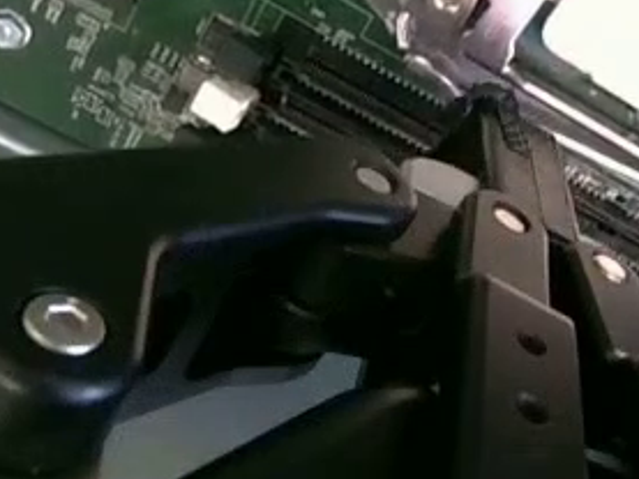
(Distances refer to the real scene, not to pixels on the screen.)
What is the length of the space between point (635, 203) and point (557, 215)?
5.4 cm

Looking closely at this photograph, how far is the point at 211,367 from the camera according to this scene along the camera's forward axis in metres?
0.11

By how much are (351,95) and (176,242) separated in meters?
0.09

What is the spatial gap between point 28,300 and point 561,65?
10.9cm

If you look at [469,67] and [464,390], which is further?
[469,67]

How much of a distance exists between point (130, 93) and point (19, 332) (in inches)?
4.45

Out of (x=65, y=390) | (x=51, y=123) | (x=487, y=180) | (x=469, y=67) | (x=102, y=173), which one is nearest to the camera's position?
(x=65, y=390)

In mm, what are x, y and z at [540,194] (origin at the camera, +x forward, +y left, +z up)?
(134, -33, 7)

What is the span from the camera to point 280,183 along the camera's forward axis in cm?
10.7

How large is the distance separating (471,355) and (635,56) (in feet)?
0.28

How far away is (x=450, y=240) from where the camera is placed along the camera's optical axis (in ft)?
0.38

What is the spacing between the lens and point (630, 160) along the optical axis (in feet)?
0.55

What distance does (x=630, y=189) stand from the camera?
175 millimetres

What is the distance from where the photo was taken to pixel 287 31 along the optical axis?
0.17 m

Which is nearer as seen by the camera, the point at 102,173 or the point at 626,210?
the point at 102,173

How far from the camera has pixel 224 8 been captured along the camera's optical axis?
168 mm

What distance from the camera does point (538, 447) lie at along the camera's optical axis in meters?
0.08

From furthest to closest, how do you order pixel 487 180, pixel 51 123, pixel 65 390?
pixel 51 123, pixel 487 180, pixel 65 390

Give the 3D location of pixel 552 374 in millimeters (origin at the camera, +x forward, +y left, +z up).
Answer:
(90, -23, -14)

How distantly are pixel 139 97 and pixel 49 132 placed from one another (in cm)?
2.1

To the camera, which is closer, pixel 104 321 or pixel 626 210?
pixel 104 321

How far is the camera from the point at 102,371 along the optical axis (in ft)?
0.24

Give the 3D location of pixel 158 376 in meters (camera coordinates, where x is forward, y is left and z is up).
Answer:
(0.100, 0.017, -0.014)
